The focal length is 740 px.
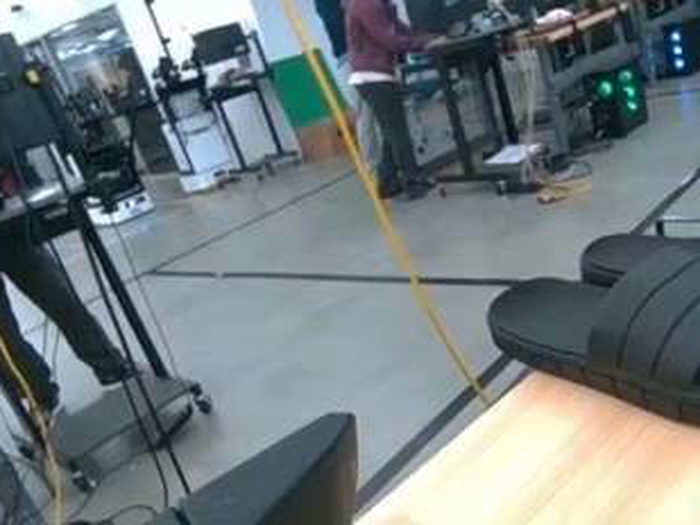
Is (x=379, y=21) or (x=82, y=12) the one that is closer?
(x=379, y=21)

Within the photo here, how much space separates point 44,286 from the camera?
9.327ft

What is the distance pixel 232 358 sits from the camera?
11.233 ft

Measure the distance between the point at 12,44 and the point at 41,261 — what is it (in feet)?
2.434

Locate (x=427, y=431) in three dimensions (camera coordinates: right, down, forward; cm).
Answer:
(24.9, 54.2, 232.1)

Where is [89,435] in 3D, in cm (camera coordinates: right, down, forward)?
(-92.8, 63.7, 283.1)

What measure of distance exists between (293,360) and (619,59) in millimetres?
3370

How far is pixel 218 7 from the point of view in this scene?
5.935 meters

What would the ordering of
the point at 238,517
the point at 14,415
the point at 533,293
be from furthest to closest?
the point at 14,415, the point at 533,293, the point at 238,517

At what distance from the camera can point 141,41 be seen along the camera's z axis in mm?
5803

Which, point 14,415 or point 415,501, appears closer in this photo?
point 415,501

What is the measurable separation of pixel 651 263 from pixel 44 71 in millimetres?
2317

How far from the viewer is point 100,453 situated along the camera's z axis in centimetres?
289.9

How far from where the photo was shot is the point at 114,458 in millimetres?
2827

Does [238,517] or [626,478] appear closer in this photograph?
[238,517]

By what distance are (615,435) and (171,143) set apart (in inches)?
240.63

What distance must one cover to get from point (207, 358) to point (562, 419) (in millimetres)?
3197

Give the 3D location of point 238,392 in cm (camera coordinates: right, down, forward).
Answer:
(-43.2, 52.9, 305.1)

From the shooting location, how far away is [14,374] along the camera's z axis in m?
2.608

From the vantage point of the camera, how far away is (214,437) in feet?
9.028

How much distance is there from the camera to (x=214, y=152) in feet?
20.938

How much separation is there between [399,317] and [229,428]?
89.8cm

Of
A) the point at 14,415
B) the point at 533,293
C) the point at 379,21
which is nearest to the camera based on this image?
the point at 533,293
